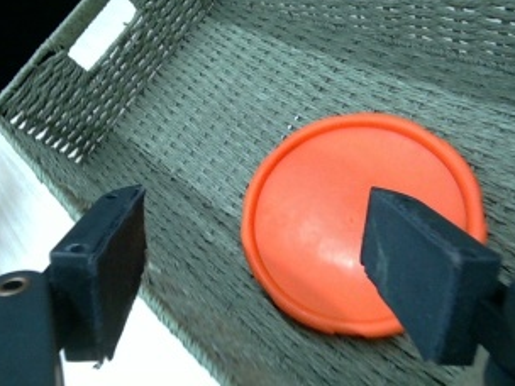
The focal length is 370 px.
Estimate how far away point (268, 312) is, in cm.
25.8
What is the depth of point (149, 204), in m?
0.348
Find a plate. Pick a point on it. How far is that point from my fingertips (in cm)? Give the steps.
Where the fingertips would meet: at (247, 204), depth ~ 11.2 cm
Plate: at (334, 226), depth ~ 24.5 cm
Forward = object depth - fingertip depth = 24.5 - 11.2 = 13.3 cm
Right of the fingertips ~ 6.9 cm
Down from the fingertips ~ 2.2 cm
Distance = sqrt(forward**2 + right**2 + down**2) = sqrt(13.3**2 + 6.9**2 + 2.2**2) = 15.1 cm
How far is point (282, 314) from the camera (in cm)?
25.3
